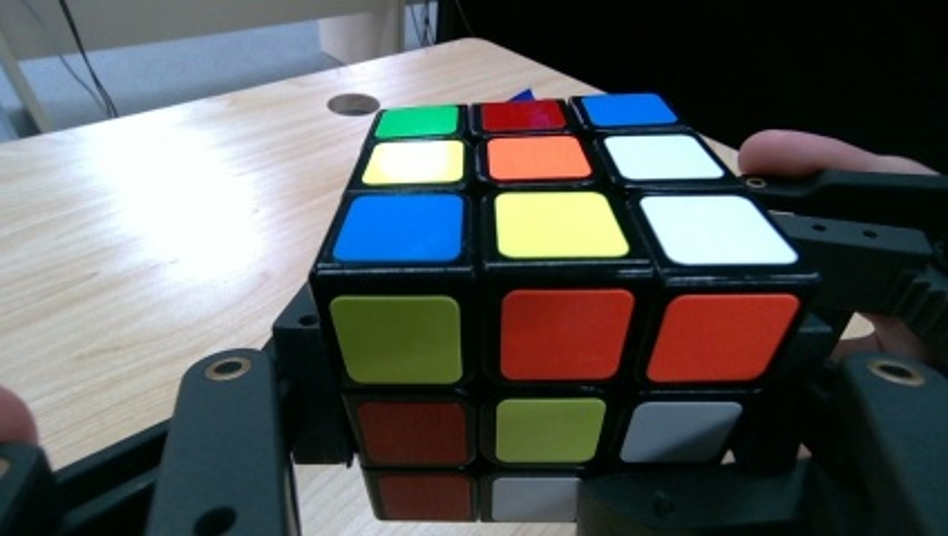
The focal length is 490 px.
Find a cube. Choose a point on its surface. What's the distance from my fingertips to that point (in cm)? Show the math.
Where the fingertips would meet: at (517, 276), depth: about 11.2 cm
Cube: at (560, 302), depth: about 5.8 cm
Ahead = object depth - fingertip depth = 5.8 - 11.2 = -5.4 cm
Right of the fingertips: about 0.0 cm
Down from the fingertips: about 0.2 cm
Distance = sqrt(ahead^2 + right^2 + down^2) = sqrt((-5.4)^2 + 0.0^2 + 0.2^2) = 5.4 cm
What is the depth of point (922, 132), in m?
0.81
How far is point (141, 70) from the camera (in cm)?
185.5
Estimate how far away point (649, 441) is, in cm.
7.1
